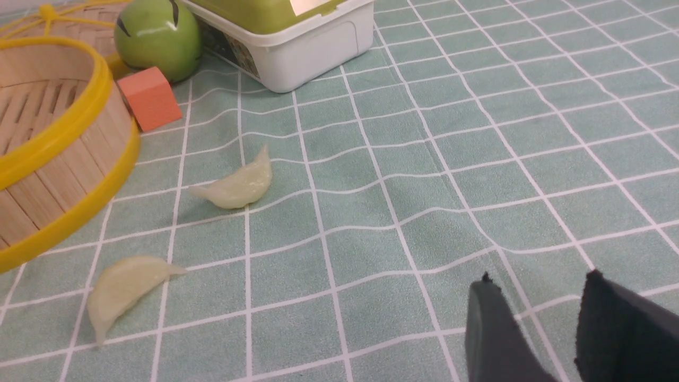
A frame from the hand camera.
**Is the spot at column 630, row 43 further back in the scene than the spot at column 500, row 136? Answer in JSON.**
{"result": true}

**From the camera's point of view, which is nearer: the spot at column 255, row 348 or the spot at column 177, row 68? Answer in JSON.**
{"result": "spot at column 255, row 348"}

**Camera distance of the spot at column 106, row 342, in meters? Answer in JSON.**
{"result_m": 0.261}

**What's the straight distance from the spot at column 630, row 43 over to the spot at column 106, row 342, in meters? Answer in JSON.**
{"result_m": 0.452}

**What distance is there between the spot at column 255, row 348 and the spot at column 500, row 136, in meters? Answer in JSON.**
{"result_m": 0.222}

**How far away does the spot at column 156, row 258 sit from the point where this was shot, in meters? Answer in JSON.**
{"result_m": 0.276}

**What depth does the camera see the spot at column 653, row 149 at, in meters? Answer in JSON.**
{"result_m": 0.318}

